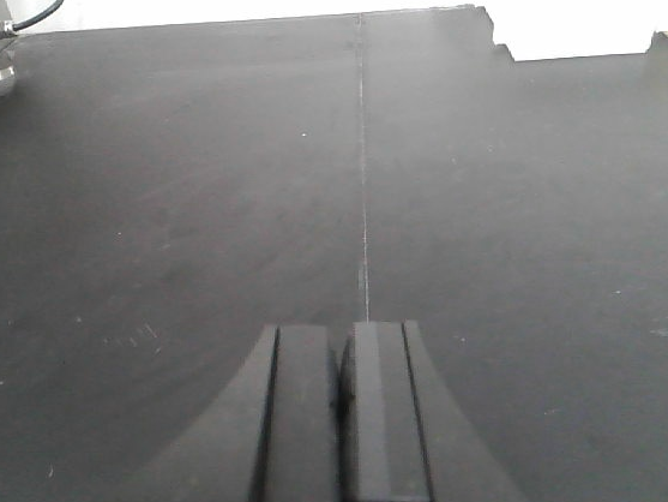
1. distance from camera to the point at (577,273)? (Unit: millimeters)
340 millimeters, roughly.
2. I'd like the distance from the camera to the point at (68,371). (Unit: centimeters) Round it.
I'd estimate 31 centimeters.
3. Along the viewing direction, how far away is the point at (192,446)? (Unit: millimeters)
That's 81 millimeters.
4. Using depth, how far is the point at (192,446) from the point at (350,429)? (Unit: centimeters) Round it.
2 centimeters or so.
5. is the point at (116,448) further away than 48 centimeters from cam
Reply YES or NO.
NO
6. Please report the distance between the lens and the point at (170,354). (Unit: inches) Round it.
The depth is 12 inches.
